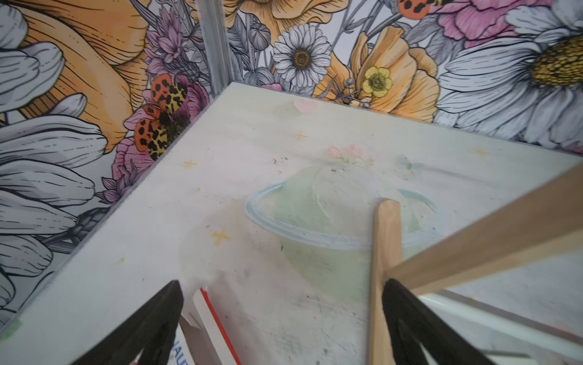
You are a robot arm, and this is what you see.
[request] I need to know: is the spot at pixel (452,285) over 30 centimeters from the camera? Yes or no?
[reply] No
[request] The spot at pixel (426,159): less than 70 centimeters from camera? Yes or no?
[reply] Yes
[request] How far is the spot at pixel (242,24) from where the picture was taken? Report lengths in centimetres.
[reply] 42.4
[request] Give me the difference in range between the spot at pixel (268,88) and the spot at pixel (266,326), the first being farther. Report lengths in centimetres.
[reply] 29.8
